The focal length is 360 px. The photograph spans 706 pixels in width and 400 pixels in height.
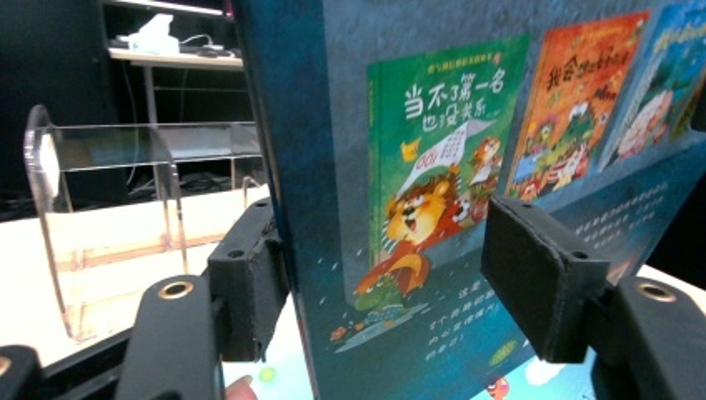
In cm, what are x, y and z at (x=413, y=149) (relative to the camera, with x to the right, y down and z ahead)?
(1.5, -1.3, 8.8)

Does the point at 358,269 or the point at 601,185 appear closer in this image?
the point at 358,269

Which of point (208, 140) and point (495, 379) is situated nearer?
point (495, 379)

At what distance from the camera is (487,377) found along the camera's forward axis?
21.4 centimetres

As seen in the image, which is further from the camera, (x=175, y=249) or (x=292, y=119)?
(x=175, y=249)

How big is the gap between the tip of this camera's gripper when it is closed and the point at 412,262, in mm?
16

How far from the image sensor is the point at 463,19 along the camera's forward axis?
0.086 metres

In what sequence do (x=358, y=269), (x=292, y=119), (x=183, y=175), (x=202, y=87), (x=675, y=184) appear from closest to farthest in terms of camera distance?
(x=292, y=119)
(x=358, y=269)
(x=675, y=184)
(x=202, y=87)
(x=183, y=175)

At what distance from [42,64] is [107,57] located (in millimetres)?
275

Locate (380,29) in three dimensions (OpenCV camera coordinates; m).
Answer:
(0.005, -0.031, 0.064)

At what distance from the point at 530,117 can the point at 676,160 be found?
0.160 meters

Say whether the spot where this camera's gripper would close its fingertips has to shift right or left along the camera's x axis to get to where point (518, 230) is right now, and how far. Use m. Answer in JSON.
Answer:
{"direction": "right", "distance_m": 0.028}

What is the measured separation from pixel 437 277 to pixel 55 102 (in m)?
1.752

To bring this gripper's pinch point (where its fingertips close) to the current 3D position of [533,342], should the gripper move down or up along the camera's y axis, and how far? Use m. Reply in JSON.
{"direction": "down", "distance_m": 0.024}

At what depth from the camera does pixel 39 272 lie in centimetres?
32.2

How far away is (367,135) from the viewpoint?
0.074 m

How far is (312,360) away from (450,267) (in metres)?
0.054

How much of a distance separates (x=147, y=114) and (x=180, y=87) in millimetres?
218

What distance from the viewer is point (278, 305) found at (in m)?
0.083

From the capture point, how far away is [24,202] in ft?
5.264

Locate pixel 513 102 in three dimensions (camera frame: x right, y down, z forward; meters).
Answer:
(0.049, -0.030, 0.110)

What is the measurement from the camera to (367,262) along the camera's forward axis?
92mm

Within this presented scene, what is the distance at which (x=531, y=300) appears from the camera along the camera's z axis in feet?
0.257

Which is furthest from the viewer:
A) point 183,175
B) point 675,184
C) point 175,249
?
point 183,175

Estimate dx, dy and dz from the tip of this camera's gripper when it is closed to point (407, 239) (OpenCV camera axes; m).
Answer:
(0.004, 0.004, -0.017)

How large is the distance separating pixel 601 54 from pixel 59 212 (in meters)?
0.343

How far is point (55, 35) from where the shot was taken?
1261 mm
